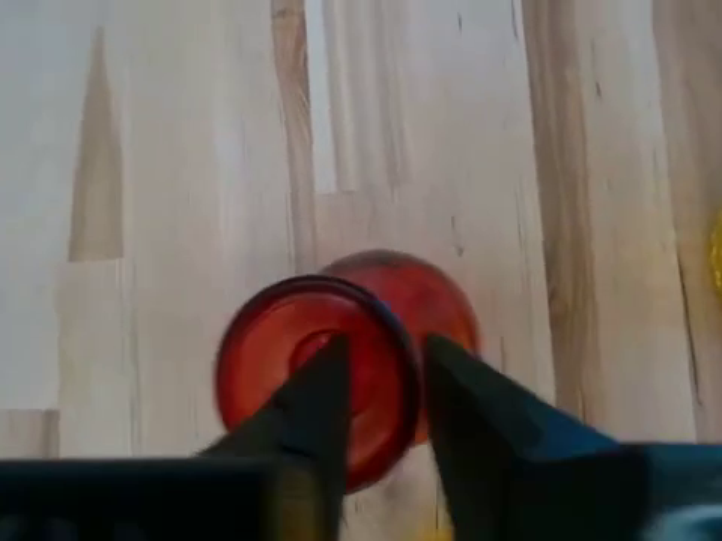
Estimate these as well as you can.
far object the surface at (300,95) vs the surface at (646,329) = surface at (300,95)
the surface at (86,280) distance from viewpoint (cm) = 23
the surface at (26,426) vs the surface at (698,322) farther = surface at (26,426)
